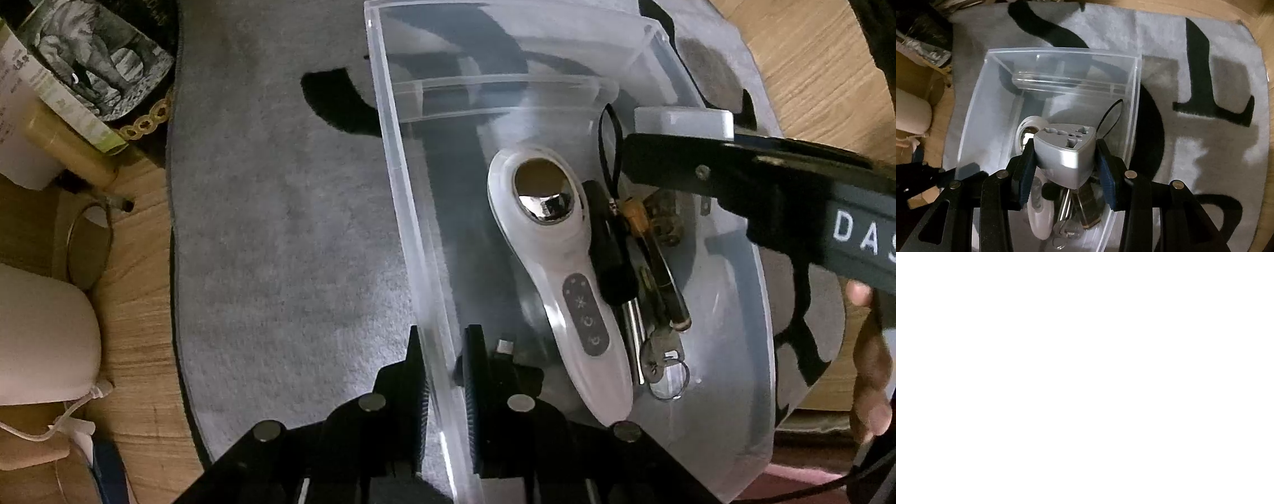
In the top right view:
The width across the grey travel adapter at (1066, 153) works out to 1.5 inches.
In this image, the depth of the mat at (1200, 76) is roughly 6.6 inches.
